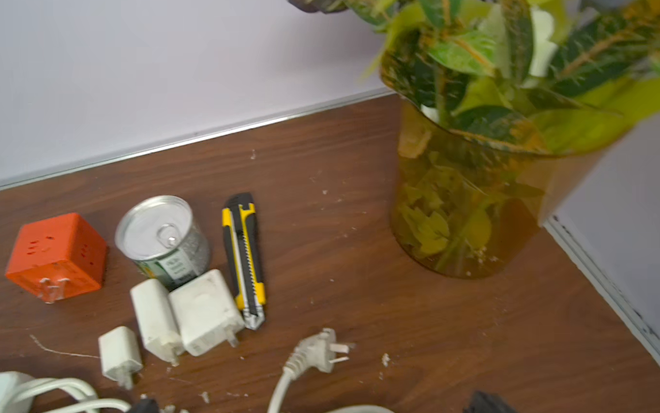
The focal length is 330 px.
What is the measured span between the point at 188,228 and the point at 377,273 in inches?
8.25

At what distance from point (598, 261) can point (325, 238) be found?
305 mm

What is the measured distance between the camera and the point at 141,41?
0.413 m

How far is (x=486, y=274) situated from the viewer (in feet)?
1.178

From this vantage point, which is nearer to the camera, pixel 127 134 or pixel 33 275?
pixel 33 275

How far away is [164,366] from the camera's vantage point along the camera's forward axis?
0.969ft

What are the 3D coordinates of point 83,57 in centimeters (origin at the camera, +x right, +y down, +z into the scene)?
(-31.8, -17.8, 40.1)

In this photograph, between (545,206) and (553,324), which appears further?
(553,324)

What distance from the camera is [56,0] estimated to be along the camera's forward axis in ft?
1.179

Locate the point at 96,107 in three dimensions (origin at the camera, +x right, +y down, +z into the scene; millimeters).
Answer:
(-333, -131, 441)

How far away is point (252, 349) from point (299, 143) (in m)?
0.308

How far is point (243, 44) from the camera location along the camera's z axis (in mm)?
457

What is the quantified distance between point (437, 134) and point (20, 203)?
562 millimetres

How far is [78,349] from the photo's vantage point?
301 millimetres

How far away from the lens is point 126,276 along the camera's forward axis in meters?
0.356

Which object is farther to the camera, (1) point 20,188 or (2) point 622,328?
(1) point 20,188

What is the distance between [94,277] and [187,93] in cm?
27.2

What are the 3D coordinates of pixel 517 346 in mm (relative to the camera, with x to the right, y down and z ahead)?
(177, 126, 321)

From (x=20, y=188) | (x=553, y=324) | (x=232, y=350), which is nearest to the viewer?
(x=232, y=350)

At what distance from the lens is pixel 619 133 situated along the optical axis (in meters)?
0.235

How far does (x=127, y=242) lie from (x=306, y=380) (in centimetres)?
21.8

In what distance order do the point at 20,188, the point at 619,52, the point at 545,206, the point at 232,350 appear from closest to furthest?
1. the point at 619,52
2. the point at 545,206
3. the point at 232,350
4. the point at 20,188

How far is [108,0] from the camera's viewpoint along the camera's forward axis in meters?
0.377
